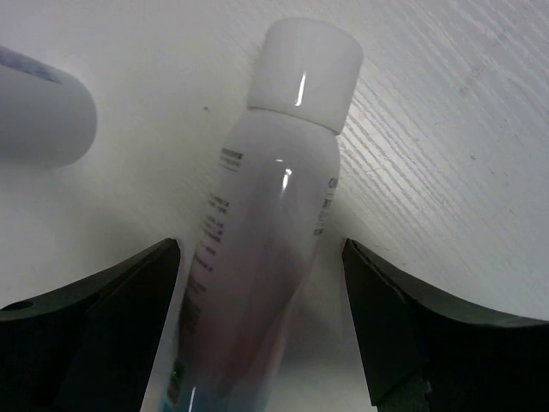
[request] does the white bottle @ 271,196 fall within 2.5 centimeters of gripper tips
Answer yes or no.
[reply] no
